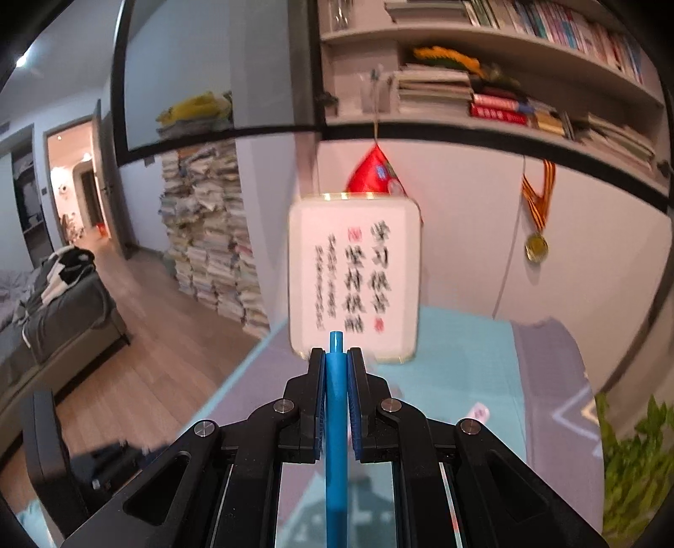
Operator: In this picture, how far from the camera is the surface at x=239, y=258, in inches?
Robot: Close to 41.9 in.
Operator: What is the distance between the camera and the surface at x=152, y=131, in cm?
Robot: 28.3 cm or so.
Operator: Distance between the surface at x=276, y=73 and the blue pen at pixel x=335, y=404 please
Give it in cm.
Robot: It comes to 66.3 cm.
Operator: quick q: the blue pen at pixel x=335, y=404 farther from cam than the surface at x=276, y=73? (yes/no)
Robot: No
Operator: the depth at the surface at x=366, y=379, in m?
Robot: Depth: 0.094 m.
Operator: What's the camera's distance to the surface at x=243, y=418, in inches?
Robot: 11.8 in or so.
